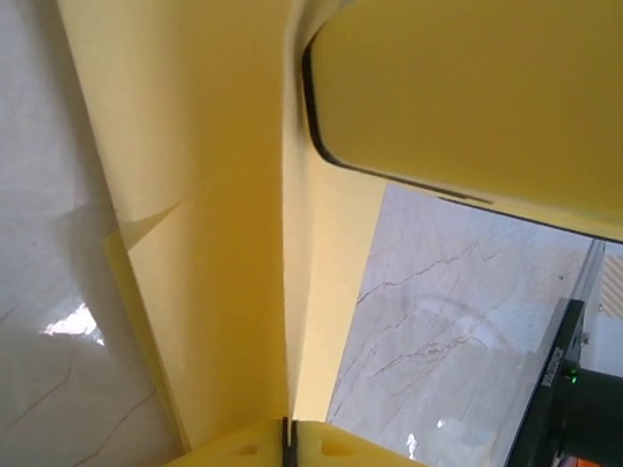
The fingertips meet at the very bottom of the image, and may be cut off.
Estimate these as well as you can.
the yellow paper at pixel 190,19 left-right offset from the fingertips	Left 13 mm.
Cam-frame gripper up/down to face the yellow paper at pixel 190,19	Up.
